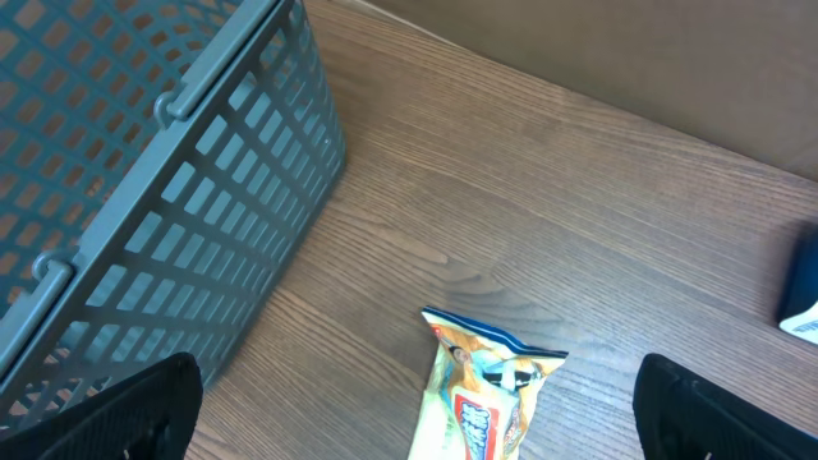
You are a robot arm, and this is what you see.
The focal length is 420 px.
Operator: what's the forward distance to the packet from the fingertips along the approach axis
Robot: Approx. 19.4 cm.
Operator: How much space is there between your fingertips and the basket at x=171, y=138?
Robot: The gap is 19.5 cm.
